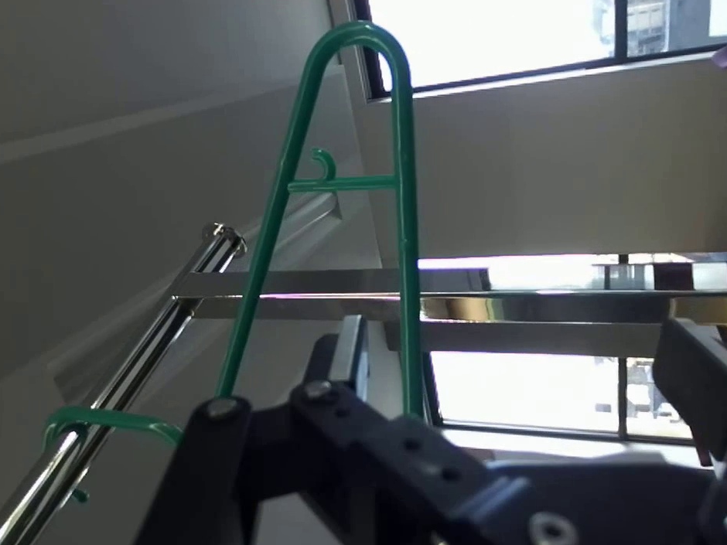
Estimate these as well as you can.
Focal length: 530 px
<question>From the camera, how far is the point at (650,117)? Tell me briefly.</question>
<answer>Along the camera's viewing axis, the point at (650,117) is 116.3 inches out.</answer>
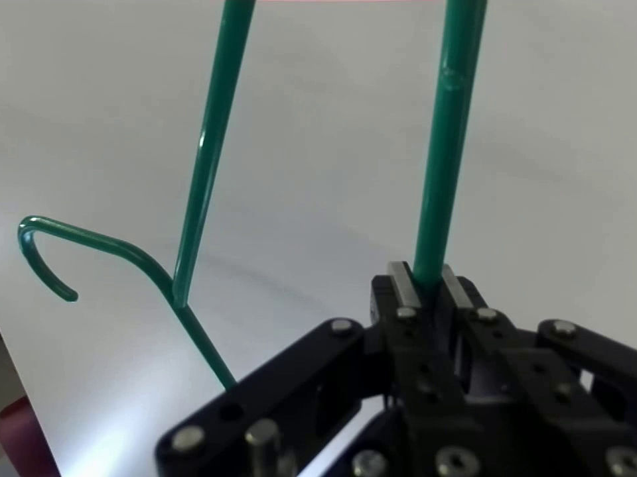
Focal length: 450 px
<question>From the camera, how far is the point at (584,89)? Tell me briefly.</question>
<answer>Along the camera's viewing axis, the point at (584,89) is 7.4 inches out.</answer>
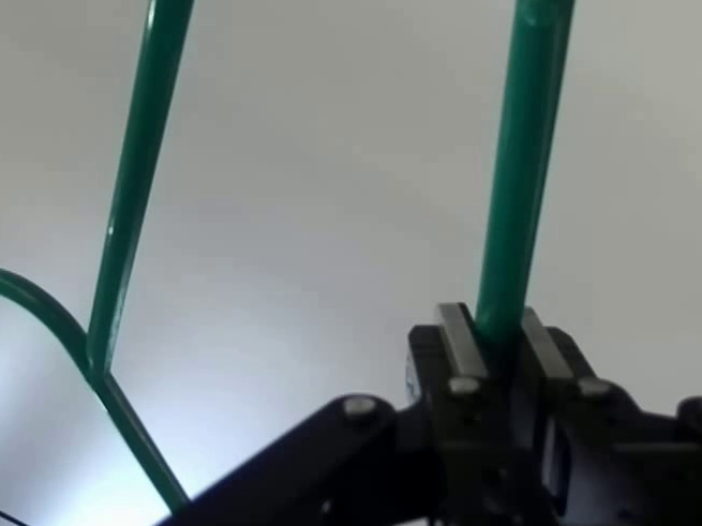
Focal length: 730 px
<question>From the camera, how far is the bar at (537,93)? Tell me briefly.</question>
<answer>Along the camera's viewing axis, the bar at (537,93) is 5.2 inches out.</answer>
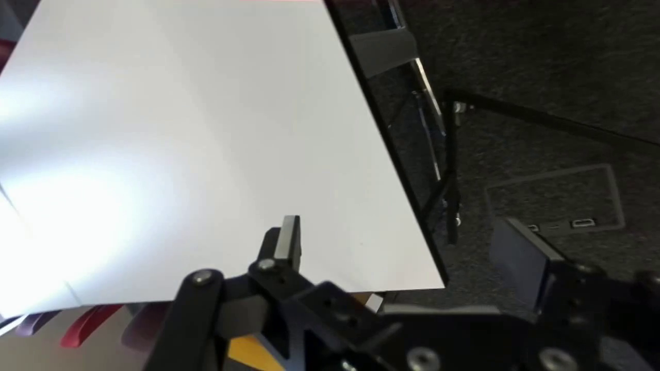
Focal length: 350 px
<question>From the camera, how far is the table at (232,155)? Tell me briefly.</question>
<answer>Along the camera's viewing axis, the table at (232,155) is 24.9 inches out.</answer>
